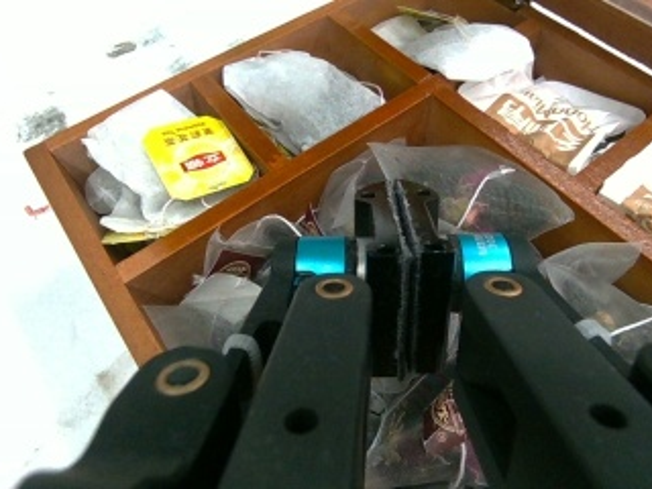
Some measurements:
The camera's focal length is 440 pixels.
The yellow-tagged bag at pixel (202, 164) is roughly 26 millimetres across.
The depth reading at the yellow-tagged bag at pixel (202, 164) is 145 millimetres.
